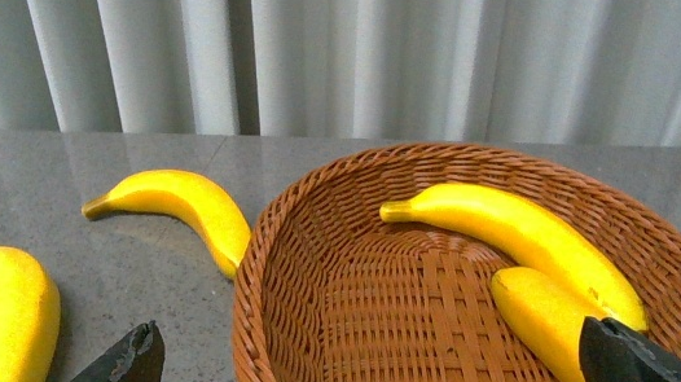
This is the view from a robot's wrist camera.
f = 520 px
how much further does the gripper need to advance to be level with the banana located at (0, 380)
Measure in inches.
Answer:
4.0 inches along the approach axis.
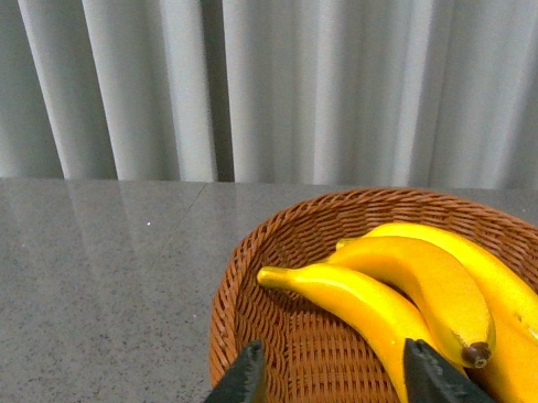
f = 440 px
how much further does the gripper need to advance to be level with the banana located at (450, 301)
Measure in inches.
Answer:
5.0 inches along the approach axis.
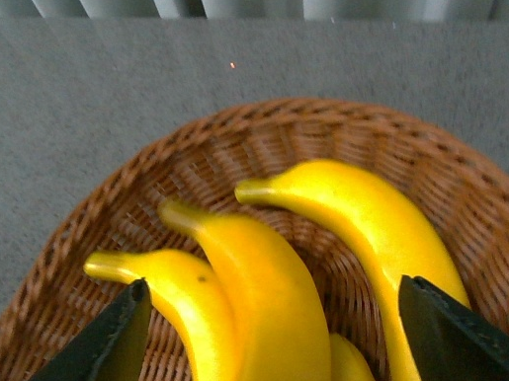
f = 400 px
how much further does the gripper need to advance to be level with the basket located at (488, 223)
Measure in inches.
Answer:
3.0 inches along the approach axis.
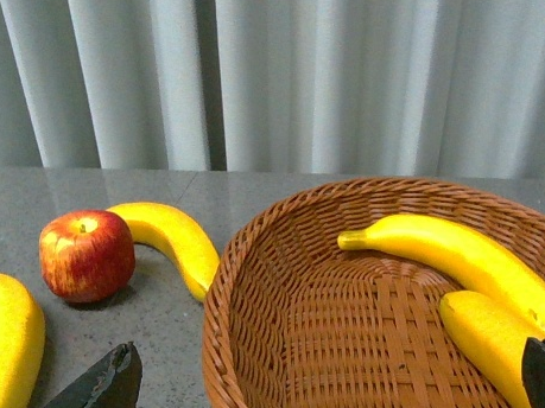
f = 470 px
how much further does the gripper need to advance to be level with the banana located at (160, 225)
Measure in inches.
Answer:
11.8 inches along the approach axis.
